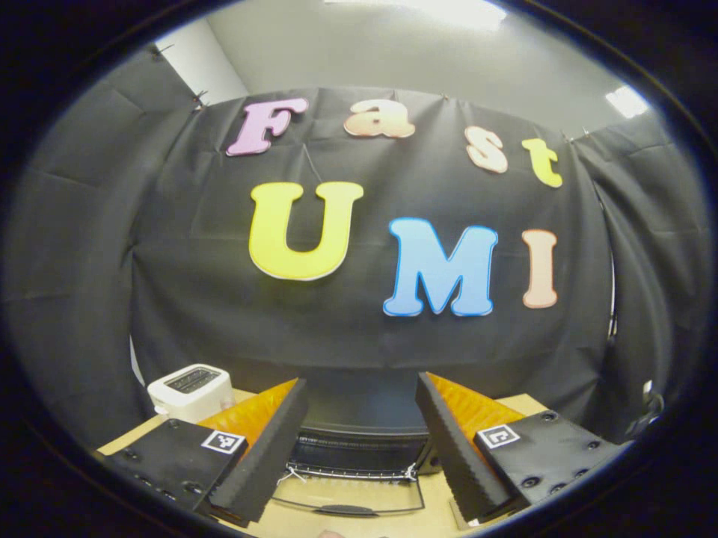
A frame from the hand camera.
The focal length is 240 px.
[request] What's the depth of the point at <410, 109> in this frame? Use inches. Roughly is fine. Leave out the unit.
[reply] 28
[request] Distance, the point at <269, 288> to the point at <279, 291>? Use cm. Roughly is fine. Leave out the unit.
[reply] 3
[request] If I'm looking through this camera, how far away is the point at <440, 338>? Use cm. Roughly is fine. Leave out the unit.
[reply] 66
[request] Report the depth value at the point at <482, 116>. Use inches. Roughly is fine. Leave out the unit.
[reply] 27
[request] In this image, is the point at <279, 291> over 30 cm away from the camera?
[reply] Yes.
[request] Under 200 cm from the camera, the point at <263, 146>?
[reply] Yes.
